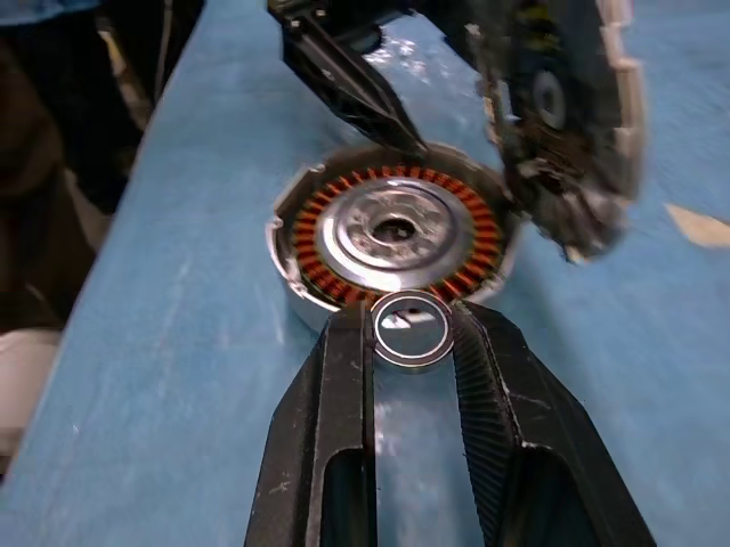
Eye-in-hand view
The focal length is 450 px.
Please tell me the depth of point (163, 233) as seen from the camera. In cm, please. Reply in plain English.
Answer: The camera sees point (163, 233) at a depth of 22.4 cm.
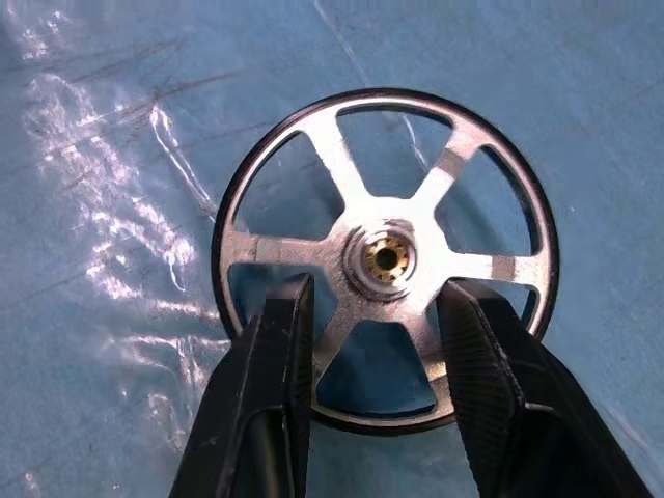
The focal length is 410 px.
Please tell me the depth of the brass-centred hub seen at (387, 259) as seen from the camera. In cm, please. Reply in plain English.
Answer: The camera sees the brass-centred hub seen at (387, 259) at a depth of 9.2 cm.
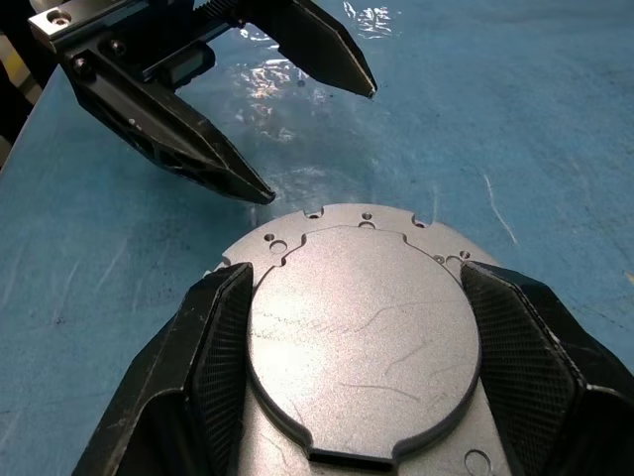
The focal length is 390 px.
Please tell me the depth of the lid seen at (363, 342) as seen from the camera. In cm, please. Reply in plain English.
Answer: The camera sees the lid seen at (363, 342) at a depth of 8.3 cm.
